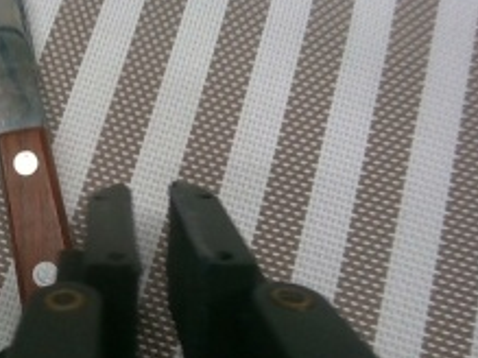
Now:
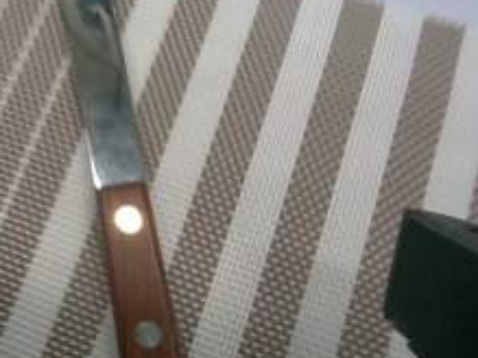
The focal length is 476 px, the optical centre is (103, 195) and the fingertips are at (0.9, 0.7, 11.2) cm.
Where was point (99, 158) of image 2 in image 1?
out of view
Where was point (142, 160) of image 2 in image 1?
[47, 100]
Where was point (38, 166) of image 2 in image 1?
out of view
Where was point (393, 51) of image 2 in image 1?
out of view
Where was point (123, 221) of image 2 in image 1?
[21, 166]
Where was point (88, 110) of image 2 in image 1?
out of view
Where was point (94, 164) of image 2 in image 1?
out of view
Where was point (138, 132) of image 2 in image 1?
[40, 73]
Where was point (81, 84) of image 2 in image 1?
out of view
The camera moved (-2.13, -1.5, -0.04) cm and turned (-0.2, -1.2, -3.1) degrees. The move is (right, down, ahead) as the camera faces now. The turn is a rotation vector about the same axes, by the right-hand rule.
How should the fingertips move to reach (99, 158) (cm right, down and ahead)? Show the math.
Match in image 1: out of view, so can't triangulate
Depth ~ 11.9 cm
Right of the camera = (x - centre x) * depth / focal length = (99 - 103) * 11.9 / 476 = -0.1 cm
Down from the camera = (y - centre y) * depth / focal length = (158 - 195) * 11.9 / 476 = -0.9 cm
From the fingertips = (right, down, depth) - fingertips = (-0.1, -0.9, 11.9) - (0.9, 0.7, 11.2) = (-1.0, -1.6, 0.7) cm
Is that point where the fingertips would close? maybe
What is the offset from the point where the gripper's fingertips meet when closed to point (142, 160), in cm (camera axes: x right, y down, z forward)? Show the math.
Match in image 1: (47, 100)
Lens distortion: small
Without the rotation = (47, 100) rotated by (0.2, 1.2, 3.1) degrees = (62, 96)
Disparity in x = 62 - 142 = -80 px
Pixels from centre = 62 - 103 = -41 px
Depth = (focal length * move right - pixels from centre * move ahead) / disparity = (476 * (-2.13) - (-41) * (-0.04)) / (-80) = (-1013.88 - 1.64) / (-80) = -1015.52 / (-80) = 12.7 cm
Right of the camera = (x - centre x) * depth / focal length = (142 - 103) * 12.7 / 476 = 1.0 cm
Down from the camera = (y - centre y) * depth / focal length = (160 - 195) * 12.7 / 476 = -0.9 cm
From the fingertips = (right, down, depth) - fingertips = (1.0, -0.9, 12.7) - (0.9, 0.7, 11.2) = (0.1, -1.6, 1.5) cm
Is that point where the fingertips would close? no
